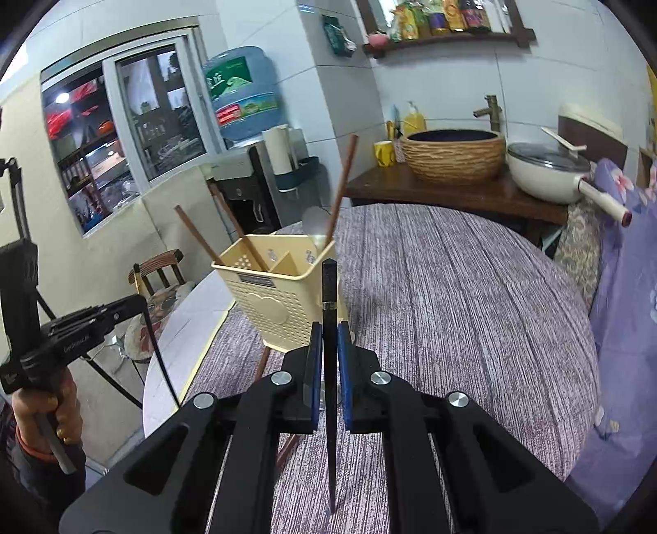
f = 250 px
Measure the straight-line distance from point (379, 99) to point (230, 136). (Unit: centimetres) Leave out the unit. -> 71.3
Measure the straight-line distance from point (508, 259) to point (492, 288). (Unit: centimetres) Leave out the unit. -> 9.2
Measure the straight-line distance from point (219, 242) to point (371, 145). (Unit: centimetres) Leave out the unit. -> 82.6
